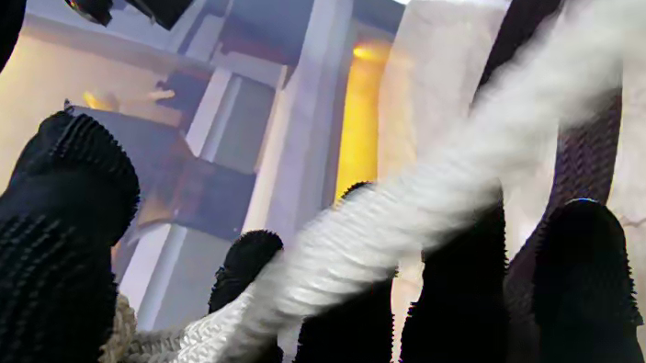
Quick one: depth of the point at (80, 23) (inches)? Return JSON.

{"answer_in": 29.7}

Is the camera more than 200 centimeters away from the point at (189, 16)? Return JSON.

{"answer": false}

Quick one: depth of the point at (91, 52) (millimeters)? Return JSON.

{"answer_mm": 717}

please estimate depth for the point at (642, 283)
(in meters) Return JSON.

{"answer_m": 0.197}

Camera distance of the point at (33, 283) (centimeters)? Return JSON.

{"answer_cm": 6.3}

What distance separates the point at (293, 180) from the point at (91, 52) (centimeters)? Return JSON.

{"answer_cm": 34.5}

